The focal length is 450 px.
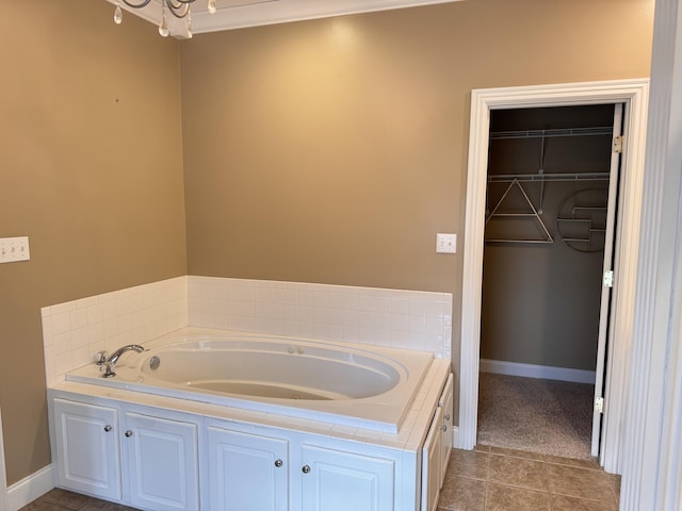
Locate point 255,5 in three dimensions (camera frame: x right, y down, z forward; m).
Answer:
(-0.55, -1.60, 2.86)

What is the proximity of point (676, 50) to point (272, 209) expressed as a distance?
8.54 feet

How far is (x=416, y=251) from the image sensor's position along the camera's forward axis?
9.18 feet

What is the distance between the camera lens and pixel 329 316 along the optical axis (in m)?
3.01

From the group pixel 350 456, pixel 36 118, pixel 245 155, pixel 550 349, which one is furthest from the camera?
pixel 550 349

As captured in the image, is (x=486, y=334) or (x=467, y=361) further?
(x=486, y=334)

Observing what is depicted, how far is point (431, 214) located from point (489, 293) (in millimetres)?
1637

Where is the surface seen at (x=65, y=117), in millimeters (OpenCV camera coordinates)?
(-1456, -729, 2357)

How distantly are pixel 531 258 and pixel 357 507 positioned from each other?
2797 mm

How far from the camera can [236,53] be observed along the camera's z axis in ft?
9.96

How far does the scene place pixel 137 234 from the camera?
2.88m

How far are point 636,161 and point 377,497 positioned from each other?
6.90 ft

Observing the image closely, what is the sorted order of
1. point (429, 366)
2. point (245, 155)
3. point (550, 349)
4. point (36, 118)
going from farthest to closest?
point (550, 349)
point (245, 155)
point (429, 366)
point (36, 118)

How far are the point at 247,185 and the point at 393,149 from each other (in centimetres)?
105

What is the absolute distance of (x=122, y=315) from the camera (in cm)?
277

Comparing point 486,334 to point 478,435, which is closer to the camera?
point 478,435

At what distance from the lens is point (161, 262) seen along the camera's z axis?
3092 mm

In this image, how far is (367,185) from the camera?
112 inches

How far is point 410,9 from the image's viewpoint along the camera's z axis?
2654 millimetres

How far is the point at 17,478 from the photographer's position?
2.21 meters

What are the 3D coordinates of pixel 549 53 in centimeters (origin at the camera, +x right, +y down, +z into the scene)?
(114, -111, 245)

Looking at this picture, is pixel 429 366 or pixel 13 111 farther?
pixel 429 366

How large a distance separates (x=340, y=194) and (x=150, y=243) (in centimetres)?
131
